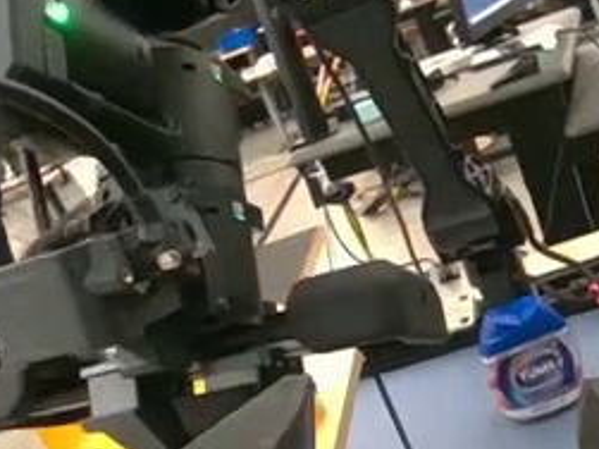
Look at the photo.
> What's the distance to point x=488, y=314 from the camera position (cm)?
Roughly 60.3 centimeters
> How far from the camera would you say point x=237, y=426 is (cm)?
Roughly 8.7 centimeters
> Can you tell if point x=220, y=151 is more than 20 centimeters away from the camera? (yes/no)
Yes
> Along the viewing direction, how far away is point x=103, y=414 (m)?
Roughly 0.284 meters
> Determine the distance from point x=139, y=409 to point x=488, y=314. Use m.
Roughly 0.384 meters
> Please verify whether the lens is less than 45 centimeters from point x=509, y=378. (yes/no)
No
